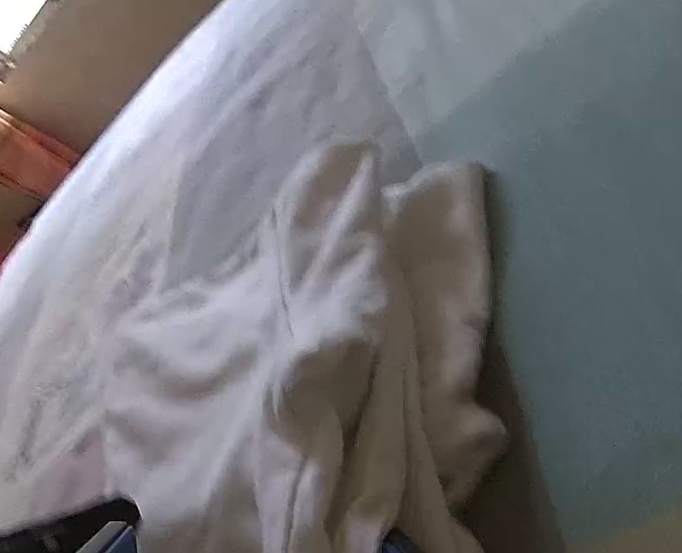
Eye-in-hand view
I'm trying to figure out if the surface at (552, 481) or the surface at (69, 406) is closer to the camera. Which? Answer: surface at (552, 481)
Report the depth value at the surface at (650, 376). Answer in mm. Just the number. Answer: 166
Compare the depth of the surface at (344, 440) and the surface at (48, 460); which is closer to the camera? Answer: surface at (344, 440)
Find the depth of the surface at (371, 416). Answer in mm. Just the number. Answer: 166
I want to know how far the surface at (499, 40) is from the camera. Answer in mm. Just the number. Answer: 342
